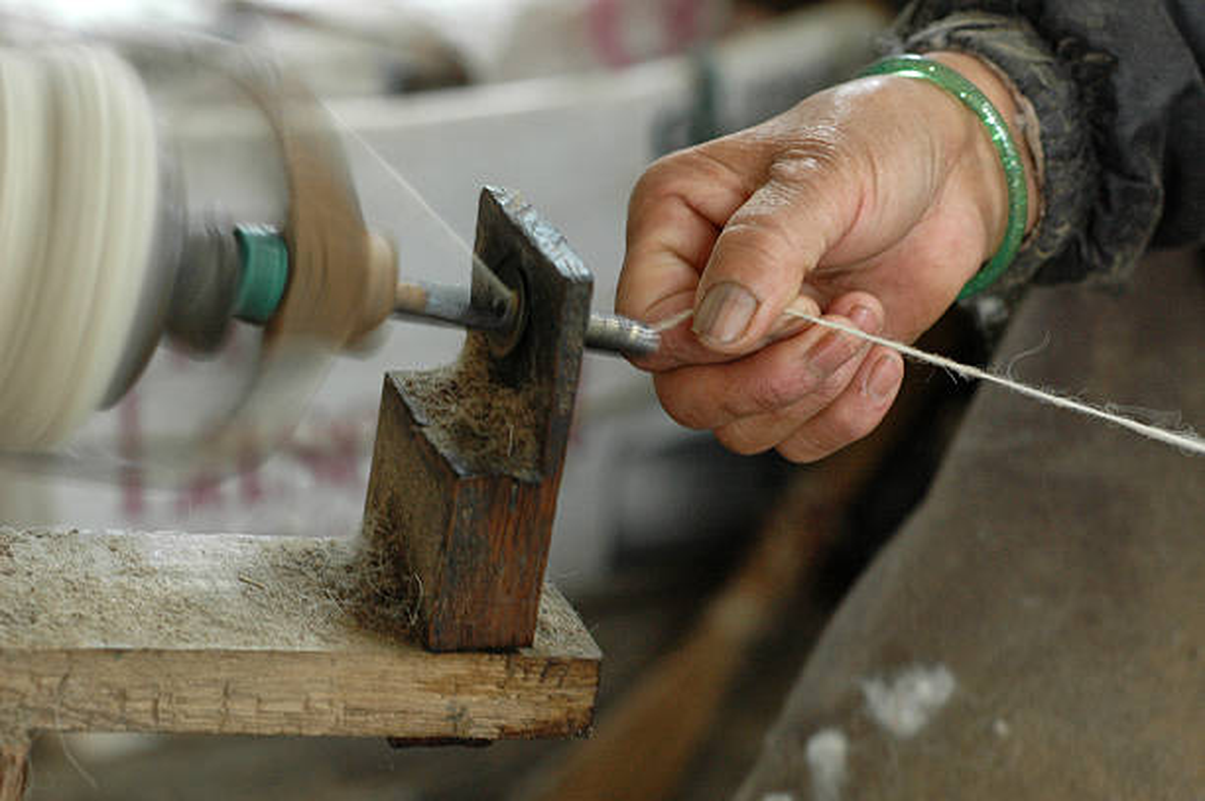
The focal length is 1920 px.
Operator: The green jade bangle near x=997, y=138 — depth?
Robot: 62.2 centimetres or so.
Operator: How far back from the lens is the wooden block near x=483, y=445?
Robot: It's roughly 49.2 centimetres from the lens.
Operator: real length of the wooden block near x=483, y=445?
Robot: close to 11.4 centimetres
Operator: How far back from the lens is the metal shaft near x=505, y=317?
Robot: Roughly 49.8 centimetres.
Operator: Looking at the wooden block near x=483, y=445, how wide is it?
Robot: Roughly 4.8 centimetres.
